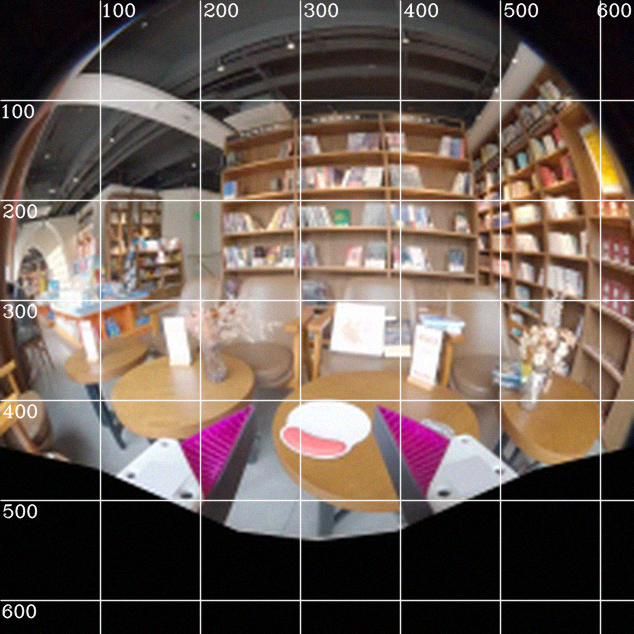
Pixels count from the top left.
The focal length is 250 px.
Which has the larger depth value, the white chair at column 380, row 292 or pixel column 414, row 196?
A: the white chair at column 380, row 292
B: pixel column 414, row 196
B
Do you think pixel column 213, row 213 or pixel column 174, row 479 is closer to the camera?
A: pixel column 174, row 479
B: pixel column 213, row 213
A
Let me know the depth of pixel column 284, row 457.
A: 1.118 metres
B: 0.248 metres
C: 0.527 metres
C
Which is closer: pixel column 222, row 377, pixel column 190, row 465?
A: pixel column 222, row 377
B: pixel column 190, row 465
B
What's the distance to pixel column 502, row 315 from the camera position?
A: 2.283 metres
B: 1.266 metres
B
